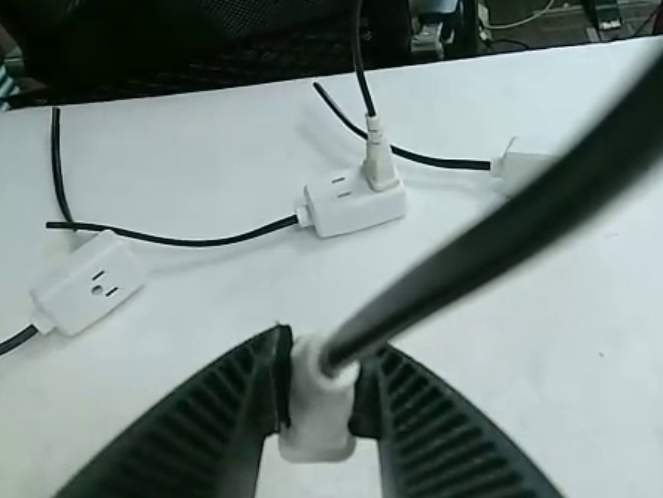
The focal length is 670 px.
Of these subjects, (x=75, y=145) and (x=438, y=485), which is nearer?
(x=438, y=485)

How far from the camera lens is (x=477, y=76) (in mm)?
381

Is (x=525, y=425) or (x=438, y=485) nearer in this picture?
(x=438, y=485)

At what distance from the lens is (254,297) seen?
1.044 feet

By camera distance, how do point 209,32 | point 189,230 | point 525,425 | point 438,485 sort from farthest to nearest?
point 209,32 → point 189,230 → point 525,425 → point 438,485

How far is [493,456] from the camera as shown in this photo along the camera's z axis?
96 millimetres

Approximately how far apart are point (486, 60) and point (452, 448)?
0.33m

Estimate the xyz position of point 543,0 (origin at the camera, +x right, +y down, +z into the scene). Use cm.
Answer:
(40.1, -47.1, 128.0)

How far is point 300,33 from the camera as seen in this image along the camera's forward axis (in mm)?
584

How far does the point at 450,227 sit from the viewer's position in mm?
320

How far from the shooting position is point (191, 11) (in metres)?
0.59

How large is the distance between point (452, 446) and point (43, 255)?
1.052 ft

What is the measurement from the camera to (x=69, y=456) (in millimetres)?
288

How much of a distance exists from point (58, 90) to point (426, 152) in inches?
19.06

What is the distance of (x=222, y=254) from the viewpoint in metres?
0.34

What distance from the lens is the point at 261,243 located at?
338 millimetres

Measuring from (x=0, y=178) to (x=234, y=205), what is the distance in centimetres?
16.2

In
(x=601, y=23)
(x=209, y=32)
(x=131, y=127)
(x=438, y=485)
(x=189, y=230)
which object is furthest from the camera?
(x=601, y=23)

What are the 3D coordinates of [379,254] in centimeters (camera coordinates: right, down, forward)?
(2.3, 0.2, 31.9)

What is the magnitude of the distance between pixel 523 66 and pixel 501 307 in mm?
160

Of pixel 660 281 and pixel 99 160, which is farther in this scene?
pixel 99 160

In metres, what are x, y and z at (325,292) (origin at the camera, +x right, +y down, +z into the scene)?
(-0.003, 0.020, 0.311)

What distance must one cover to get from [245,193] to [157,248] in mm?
54
